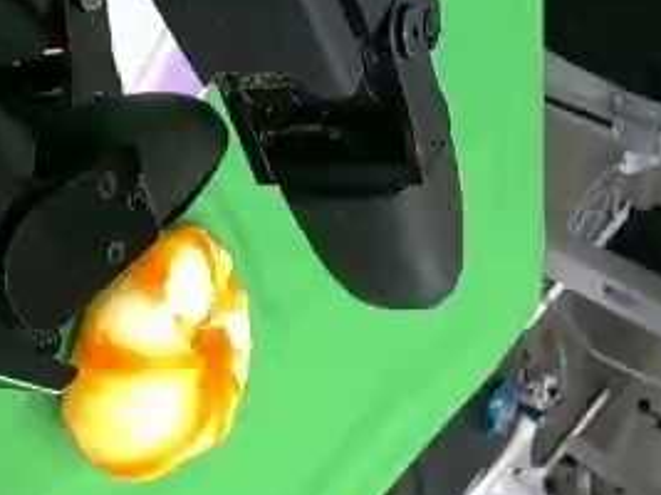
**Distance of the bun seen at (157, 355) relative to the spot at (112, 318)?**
2.3 cm.

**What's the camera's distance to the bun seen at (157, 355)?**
38.9 cm.

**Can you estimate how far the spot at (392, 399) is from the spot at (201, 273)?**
27.9 cm.

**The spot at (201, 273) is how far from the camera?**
40.4 cm.

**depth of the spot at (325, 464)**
61.7 cm.

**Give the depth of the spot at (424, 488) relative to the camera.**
141.5 cm.

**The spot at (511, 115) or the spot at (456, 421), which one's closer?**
The spot at (511, 115).

